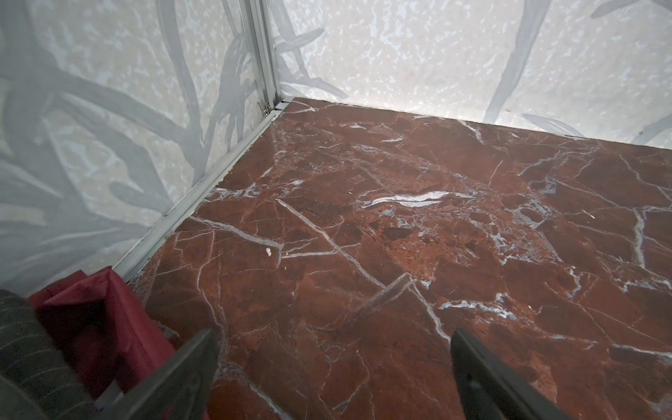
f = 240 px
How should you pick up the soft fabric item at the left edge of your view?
Pinch a raised fold gently between the fingers and lift slowly so that it doesn't snag or drag on anything nearby.
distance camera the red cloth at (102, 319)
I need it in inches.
6.0 inches
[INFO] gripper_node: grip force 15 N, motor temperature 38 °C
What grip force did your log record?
The log recorded a grip force of 15 N.
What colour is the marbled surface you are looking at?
It is reddish-brown with white and grey veins.
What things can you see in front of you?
I can see a veined stone-look surface, pale patterned panels around it, some folded fabric at the lower left, and two dark gripper fingers at the bottom edge.
